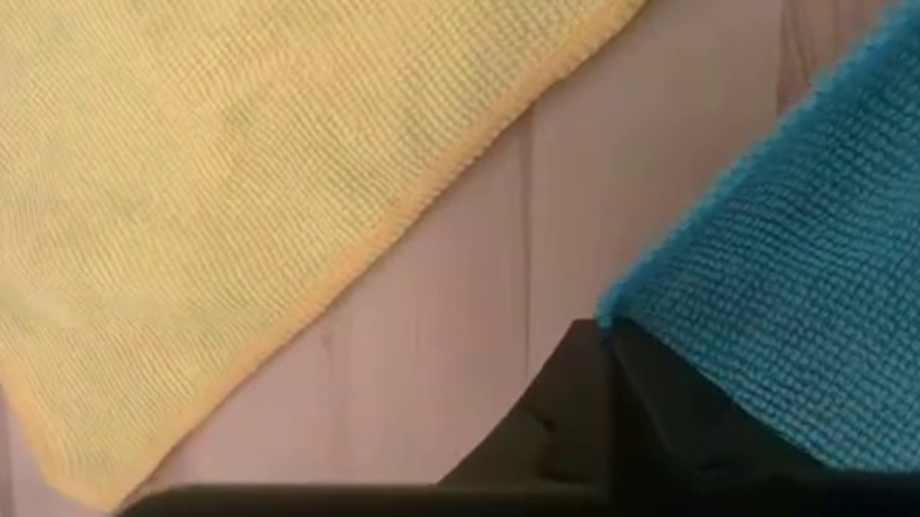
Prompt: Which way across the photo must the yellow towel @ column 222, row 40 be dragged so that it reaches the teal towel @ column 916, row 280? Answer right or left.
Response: right

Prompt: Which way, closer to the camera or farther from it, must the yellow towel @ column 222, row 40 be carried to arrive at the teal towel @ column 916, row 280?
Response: closer

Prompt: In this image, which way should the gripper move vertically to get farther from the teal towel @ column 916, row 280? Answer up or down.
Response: down

